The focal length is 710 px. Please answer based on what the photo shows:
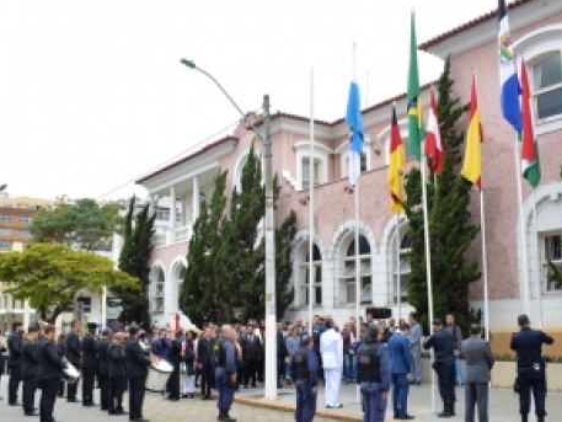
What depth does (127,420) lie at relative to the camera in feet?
46.7

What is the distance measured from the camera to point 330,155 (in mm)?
29795

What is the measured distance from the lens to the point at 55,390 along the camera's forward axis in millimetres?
13766

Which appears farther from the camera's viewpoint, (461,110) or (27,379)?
(461,110)

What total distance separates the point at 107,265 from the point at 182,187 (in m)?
6.39

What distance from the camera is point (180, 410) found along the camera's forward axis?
16.3 meters

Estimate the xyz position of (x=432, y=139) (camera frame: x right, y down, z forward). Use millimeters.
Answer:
(3856, -1819, 18166)

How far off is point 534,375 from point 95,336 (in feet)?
34.9

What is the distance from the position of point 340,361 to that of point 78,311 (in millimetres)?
25761

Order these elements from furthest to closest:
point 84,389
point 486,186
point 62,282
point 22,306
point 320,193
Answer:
point 22,306 → point 62,282 → point 320,193 → point 486,186 → point 84,389

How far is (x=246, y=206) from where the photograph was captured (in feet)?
92.4

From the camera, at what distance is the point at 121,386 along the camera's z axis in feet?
49.6

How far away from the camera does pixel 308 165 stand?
29.7m

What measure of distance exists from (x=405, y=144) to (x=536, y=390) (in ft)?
48.1

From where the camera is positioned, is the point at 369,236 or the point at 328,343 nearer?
the point at 328,343

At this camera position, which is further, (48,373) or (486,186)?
(486,186)

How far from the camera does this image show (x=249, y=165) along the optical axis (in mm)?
28483

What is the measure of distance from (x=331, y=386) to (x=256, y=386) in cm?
596

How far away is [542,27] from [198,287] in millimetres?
17249

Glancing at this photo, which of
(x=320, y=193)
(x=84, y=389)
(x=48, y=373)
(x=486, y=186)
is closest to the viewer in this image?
(x=48, y=373)

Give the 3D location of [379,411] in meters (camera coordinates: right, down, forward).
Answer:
(1.49, 3.04, 10.70)

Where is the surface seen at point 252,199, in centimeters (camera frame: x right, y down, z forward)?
(-113, -44, 2803)

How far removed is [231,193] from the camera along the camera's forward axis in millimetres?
31116
